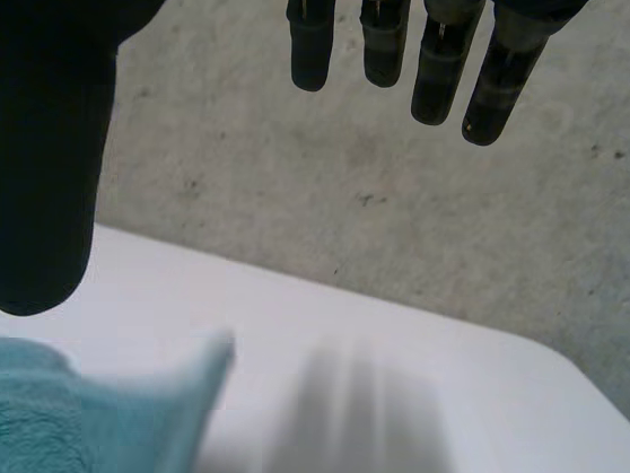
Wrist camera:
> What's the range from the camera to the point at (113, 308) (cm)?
34.5 centimetres
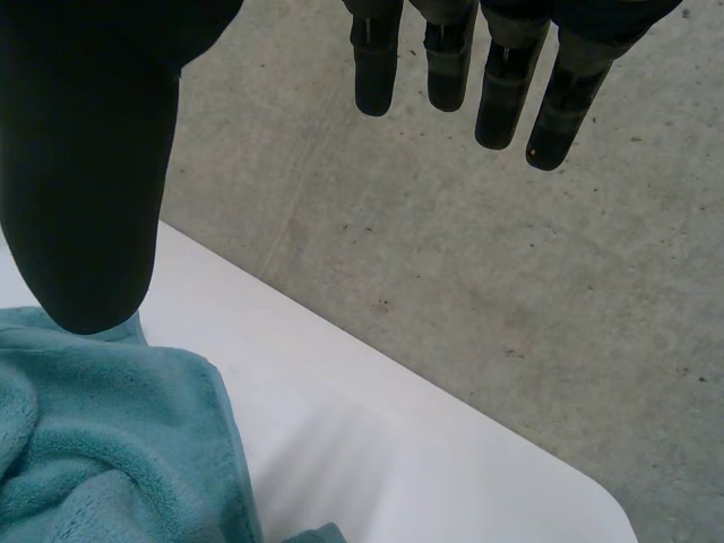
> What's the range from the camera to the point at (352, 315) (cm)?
73.3 centimetres
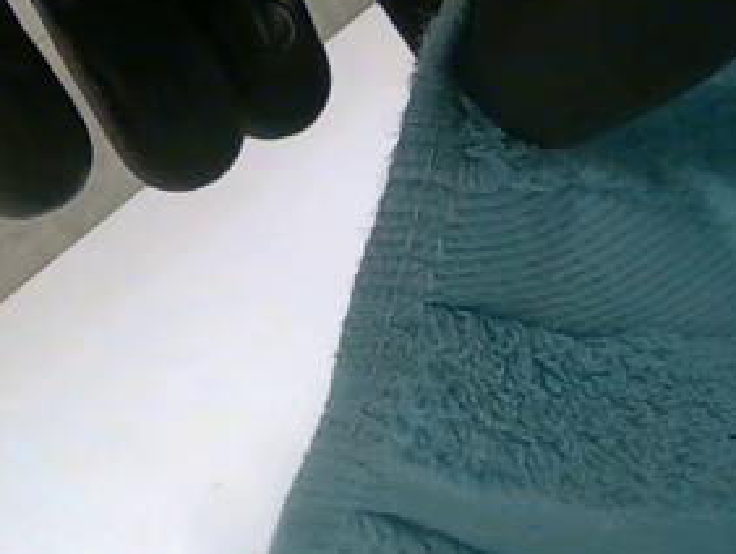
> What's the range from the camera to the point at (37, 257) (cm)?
69.3 centimetres
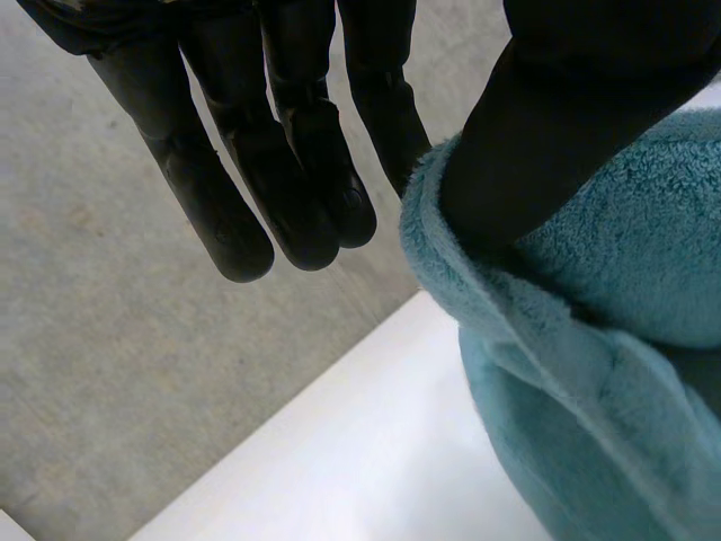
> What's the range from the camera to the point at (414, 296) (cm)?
76.2 centimetres
